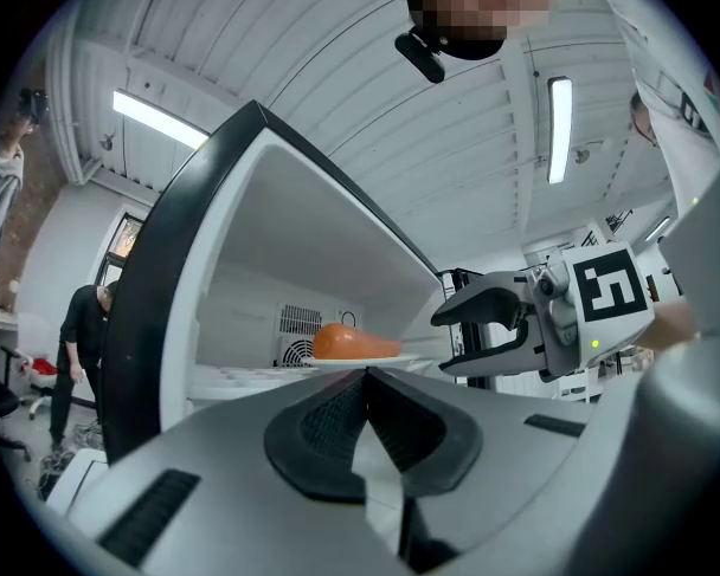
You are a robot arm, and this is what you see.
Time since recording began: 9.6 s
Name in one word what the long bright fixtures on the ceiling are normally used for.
Lighting
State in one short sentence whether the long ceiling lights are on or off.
The ceiling lights are on.
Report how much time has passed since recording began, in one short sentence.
9.6 s have passed since recording began.
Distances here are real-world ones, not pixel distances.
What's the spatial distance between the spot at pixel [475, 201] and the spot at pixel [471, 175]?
About 456 mm
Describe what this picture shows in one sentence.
A wide-angle view from a robot's gripper shows an orange object on a white plate inside a white-lined, dark-edged compartment, with a second gripper to the right and people in the surrounding room.
